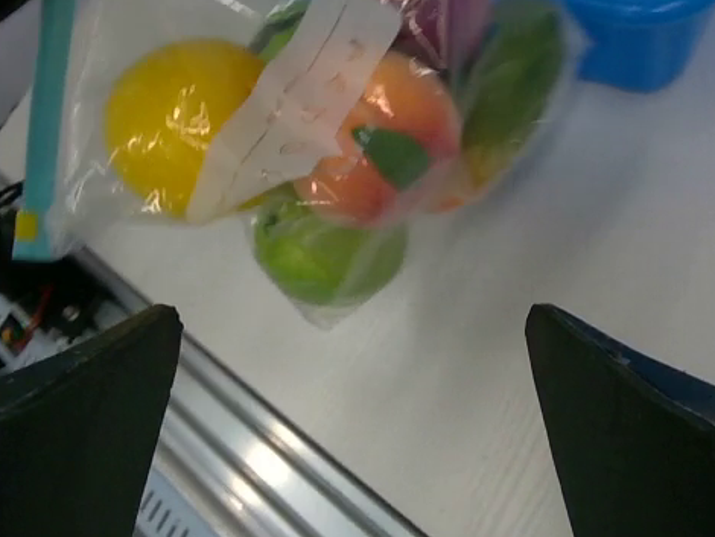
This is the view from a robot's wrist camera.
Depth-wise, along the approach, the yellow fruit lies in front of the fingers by 4.4 inches.
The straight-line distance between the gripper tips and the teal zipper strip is 7.3 inches.
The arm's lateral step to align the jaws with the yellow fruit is 2.8 inches left.
